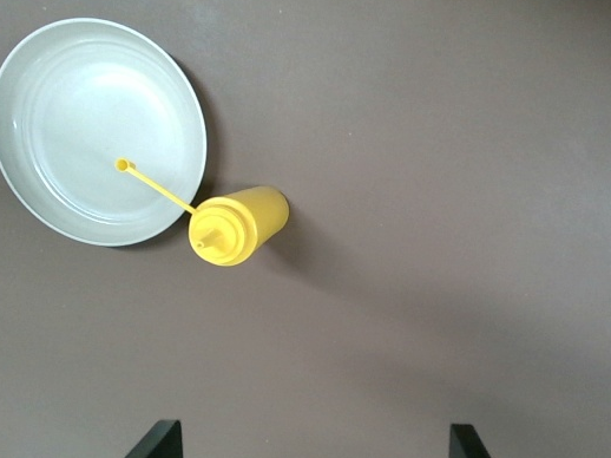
How far is the yellow mustard bottle at column 238, row 223 away from the beige plate at column 93, row 130 (inches)? Round it. Digits only.

9

Of the beige plate at column 93, row 130 and the yellow mustard bottle at column 238, row 223, which sits deeper in the scene?

beige plate

What would you say the width of the beige plate at column 93, row 130 is (inches)? Round it. Digits only.

8

